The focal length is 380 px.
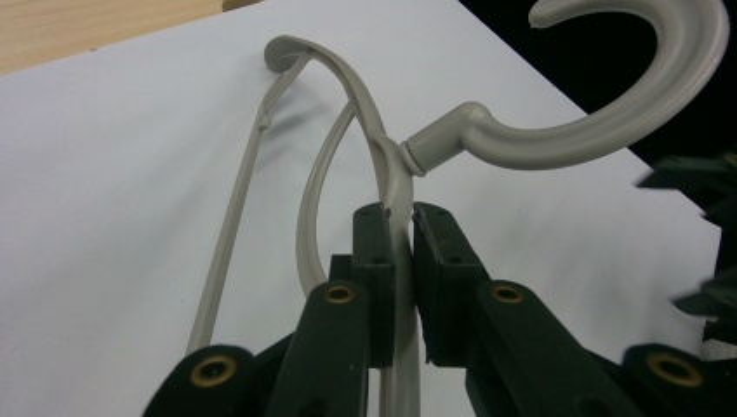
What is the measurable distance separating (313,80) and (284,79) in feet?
0.104

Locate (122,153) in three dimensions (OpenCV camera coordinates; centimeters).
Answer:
(-19.0, -4.3, 28.9)

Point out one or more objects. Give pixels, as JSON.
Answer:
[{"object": "clothes hanger", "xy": [487, 139]}]

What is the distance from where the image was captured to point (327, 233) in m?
0.262

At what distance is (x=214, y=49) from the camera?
367 mm

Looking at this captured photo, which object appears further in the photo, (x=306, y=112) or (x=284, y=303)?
(x=306, y=112)

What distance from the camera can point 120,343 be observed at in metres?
0.213

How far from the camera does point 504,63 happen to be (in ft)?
1.249

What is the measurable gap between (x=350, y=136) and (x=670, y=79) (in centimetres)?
24.1

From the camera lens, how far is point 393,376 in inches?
3.42

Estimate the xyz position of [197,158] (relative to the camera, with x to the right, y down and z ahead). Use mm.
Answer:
(-132, -38, 289)

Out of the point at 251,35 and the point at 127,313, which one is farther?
the point at 251,35

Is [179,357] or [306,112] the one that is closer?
[179,357]

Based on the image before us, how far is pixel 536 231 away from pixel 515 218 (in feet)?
0.057

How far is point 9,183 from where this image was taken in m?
0.268

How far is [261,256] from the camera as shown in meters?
0.249

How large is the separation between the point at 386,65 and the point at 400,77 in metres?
0.022

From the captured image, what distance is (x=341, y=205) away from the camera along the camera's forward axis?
27.5 centimetres
